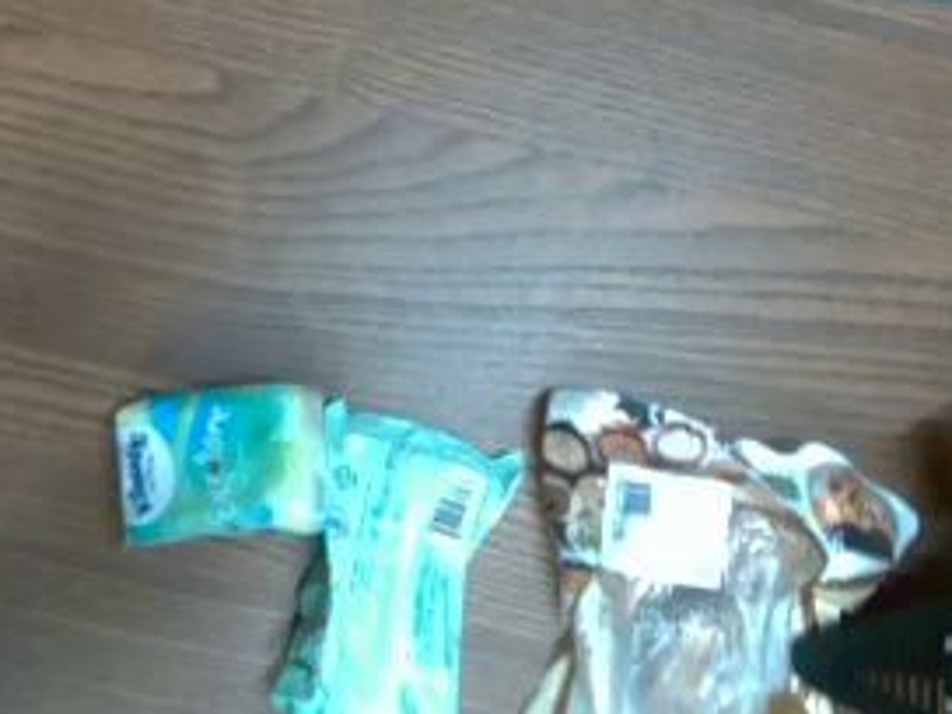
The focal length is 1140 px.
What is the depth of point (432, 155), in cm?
45.9
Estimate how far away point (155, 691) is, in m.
0.437
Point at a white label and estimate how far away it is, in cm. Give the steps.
Position in the image: (670, 512)
Opposite edges: (608, 520), (727, 534)
Span in the image = sqrt((727 - 608)^2 + (534 - 520)^2) = 120 px
Actual span ≈ 4.6 cm
Distance = focal length * actual span / span in the image = 1140 * 4.6 / 120 = 43.7 cm
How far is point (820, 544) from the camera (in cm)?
45.4
